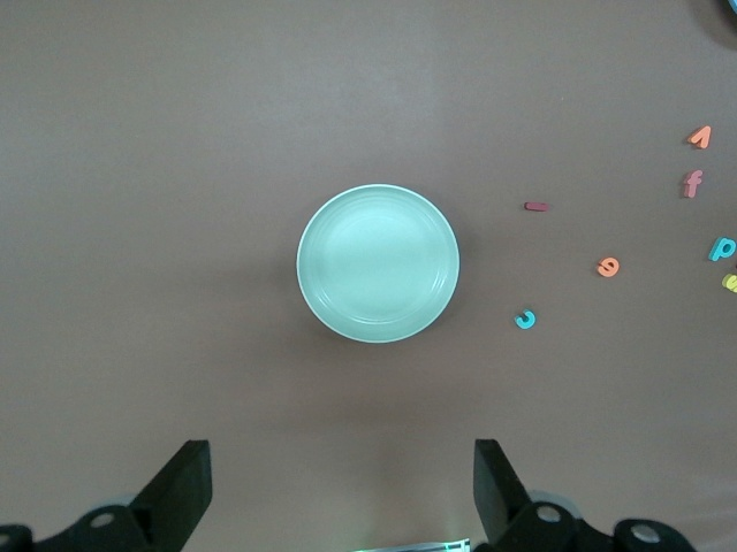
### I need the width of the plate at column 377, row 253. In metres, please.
About 0.197 metres.

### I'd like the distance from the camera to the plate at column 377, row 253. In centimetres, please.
About 56.4 centimetres.

